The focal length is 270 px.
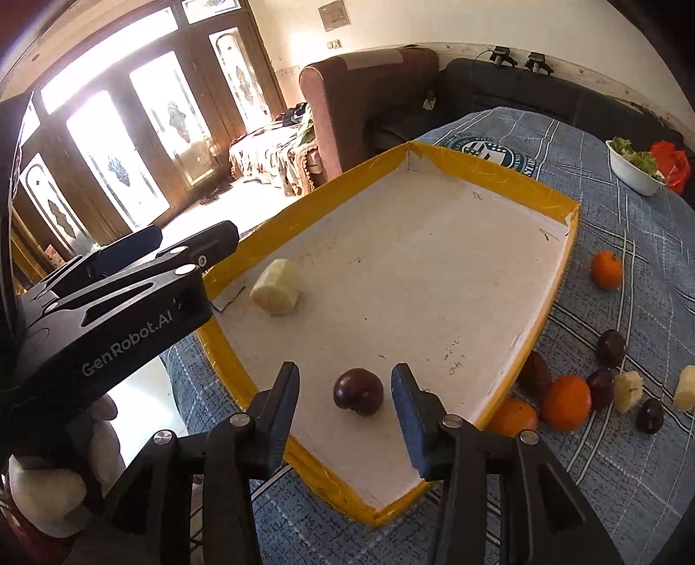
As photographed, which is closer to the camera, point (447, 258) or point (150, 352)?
point (150, 352)

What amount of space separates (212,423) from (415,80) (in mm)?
1774

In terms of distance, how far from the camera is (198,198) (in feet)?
8.350

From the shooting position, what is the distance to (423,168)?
303 mm

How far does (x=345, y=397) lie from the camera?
14.7cm

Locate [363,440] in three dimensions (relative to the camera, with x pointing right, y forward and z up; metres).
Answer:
(0.012, 0.146, -0.085)

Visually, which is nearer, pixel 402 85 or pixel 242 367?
pixel 242 367

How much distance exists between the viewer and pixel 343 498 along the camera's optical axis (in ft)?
0.316

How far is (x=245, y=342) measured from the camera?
20.7 cm

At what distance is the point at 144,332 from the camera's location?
66mm

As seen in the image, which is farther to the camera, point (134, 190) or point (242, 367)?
point (134, 190)

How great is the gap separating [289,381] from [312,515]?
3.69 inches

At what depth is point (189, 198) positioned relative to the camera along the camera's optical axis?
8.134 ft

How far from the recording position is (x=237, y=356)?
0.657 ft

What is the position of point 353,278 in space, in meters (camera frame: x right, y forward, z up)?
(0.008, 0.225, 0.018)

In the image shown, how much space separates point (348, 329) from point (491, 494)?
153 mm

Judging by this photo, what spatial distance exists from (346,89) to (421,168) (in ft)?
3.595

